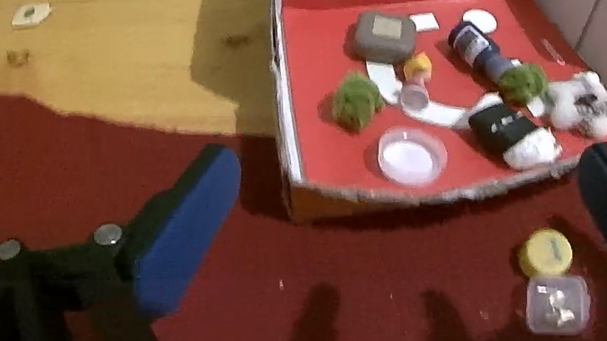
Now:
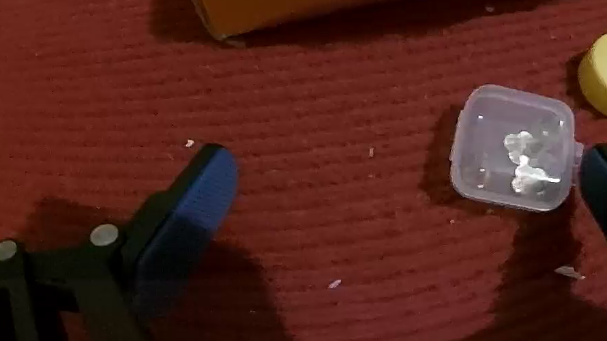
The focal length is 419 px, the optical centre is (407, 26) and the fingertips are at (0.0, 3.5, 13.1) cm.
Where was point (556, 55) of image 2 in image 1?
[507, 243]
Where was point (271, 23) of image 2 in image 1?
[330, 217]
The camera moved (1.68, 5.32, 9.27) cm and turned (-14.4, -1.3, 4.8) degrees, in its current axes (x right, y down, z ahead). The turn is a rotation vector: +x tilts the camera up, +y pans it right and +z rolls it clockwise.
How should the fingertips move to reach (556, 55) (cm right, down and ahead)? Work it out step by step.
Same point in image 1: (507, 243)
Lens distortion: too large to triangulate
Depth ≈ 14.7 cm
Right of the camera ≈ 5.5 cm
Down from the camera ≈ 1.1 cm
Offset = (right, down, depth) − fingertips = (5.5, 1.1, 14.7) − (0.0, 3.5, 13.1) = (5.5, -2.4, 1.6) cm
Would the fingertips close on that exact spot? no
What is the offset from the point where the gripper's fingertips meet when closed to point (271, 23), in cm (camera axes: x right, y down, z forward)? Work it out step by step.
Same point in image 1: (330, 217)
Lens distortion: noticeable, but triangulation still works here
Without the rotation = (330, 217) rotated by (14.4, 1.3, -4.8) degrees = (356, 105)
Shift in x = 356 − 271 = 85 px
Pixels from centre = 356 − 407 = -51 px
Depth = (focal length × move right − pixels from centre × move ahead) / shift = (419 × 1.68 − (-51) × 9.27) / 85 = (703.92 − (-472.77)) / 85 = 1176.69 / 85 = 13.8 cm
Right of the camera ≈ -4.7 cm
Down from the camera ≈ -0.1 cm
Offset = (right, down, depth) − fingertips = (-4.7, -0.1, 13.8) − (0.0, 3.5, 13.1) = (-4.7, -3.6, 0.7) cm
Would the fingertips close on that exact spot? no
